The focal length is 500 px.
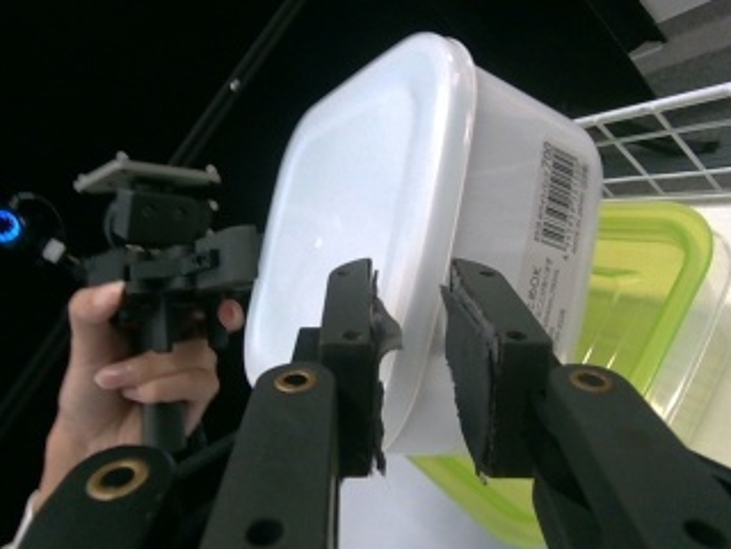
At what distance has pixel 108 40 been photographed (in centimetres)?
100.5

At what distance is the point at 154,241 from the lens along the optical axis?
0.289 meters

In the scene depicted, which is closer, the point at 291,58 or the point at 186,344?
the point at 186,344

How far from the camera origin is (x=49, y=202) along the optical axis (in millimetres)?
1009

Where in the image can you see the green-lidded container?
[640,284]

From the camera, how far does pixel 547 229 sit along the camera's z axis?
0.130 meters

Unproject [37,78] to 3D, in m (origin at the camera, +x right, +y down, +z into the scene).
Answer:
(-0.643, -0.383, 0.971)

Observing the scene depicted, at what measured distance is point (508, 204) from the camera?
0.119m

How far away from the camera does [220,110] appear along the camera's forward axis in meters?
1.078

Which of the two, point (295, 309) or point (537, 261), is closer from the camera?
point (537, 261)

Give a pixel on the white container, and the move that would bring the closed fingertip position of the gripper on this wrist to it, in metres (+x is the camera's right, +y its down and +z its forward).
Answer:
(389, 216), offset (-0.004, -0.020, 0.001)

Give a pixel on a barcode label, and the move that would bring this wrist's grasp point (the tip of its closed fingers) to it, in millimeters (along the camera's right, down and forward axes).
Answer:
[563,195], offset (43, -27, 19)

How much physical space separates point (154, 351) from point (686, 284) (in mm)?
233

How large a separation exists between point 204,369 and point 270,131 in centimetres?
96.2

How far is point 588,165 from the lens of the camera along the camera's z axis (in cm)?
13.8

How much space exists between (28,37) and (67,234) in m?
0.382

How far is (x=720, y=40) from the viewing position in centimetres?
140.0

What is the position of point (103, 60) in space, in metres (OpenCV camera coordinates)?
(-0.533, -0.436, 1.009)

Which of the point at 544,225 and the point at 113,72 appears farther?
the point at 113,72

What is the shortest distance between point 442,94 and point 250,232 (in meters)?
0.132
